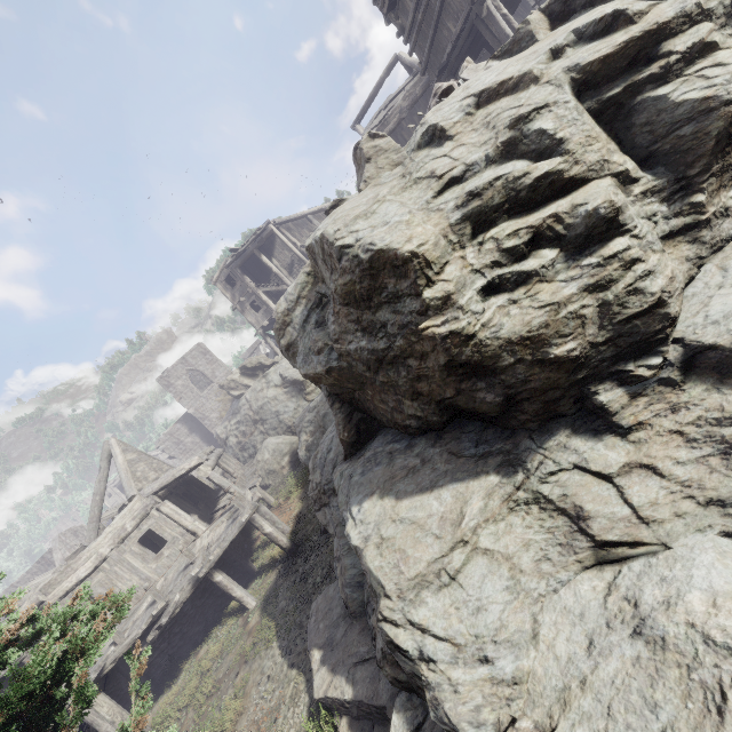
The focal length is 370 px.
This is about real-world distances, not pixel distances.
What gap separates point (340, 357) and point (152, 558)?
1395 centimetres

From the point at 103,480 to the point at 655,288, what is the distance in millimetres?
21146

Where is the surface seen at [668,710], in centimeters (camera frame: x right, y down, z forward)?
(228, 260, 276)

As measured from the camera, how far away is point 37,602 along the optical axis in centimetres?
1273

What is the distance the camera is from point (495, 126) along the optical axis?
14.6 ft

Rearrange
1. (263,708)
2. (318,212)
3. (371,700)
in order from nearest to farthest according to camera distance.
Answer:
1. (371,700)
2. (263,708)
3. (318,212)

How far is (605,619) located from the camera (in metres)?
3.48

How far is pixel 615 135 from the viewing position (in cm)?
430

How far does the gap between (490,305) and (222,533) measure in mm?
13824

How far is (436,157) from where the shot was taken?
4.87 metres

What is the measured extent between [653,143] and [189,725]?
16633 millimetres

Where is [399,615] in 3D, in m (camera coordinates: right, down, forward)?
(0.41, 3.01, 4.41)

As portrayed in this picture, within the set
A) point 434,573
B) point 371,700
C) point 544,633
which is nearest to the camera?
point 544,633

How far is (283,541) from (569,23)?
50.1ft

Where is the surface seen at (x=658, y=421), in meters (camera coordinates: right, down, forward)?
(3.21, 0.61, 4.02)

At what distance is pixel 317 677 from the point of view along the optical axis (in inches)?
272

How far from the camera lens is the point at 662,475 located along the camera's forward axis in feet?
12.5

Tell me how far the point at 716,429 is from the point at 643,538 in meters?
1.31

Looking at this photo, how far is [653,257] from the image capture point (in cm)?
388

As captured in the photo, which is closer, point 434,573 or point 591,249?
point 591,249

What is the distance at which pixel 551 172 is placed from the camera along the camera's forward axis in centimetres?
403

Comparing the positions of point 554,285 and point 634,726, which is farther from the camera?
point 554,285
